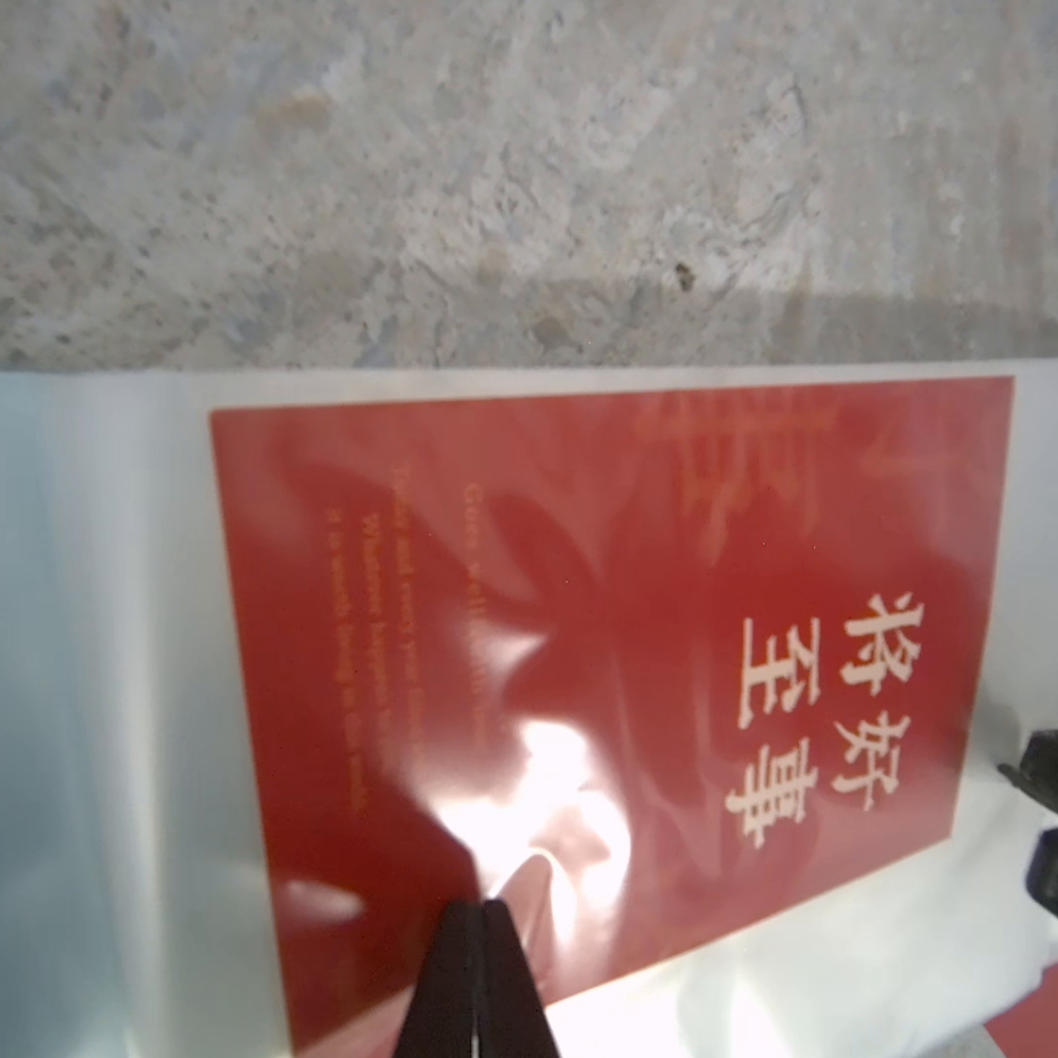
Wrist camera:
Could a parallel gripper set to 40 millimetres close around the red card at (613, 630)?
no
